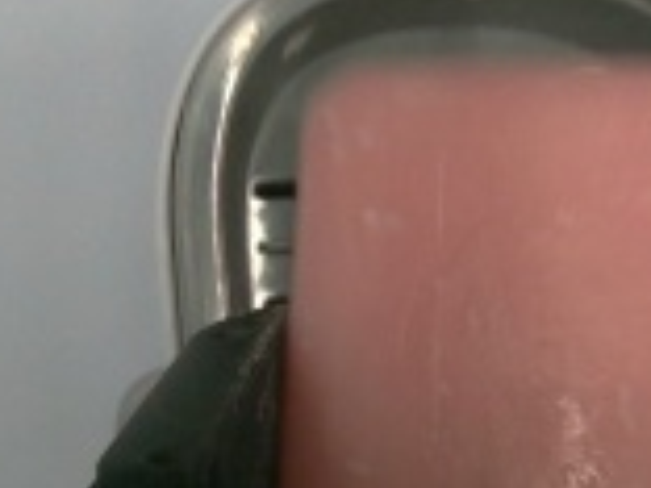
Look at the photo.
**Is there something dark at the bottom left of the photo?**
Yes, there is a dark object at the bottom left.

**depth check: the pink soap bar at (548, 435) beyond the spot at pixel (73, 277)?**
no

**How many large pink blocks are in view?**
There is one large pink block.

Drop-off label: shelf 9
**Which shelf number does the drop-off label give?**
Shelf 9

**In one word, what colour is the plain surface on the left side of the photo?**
Grey

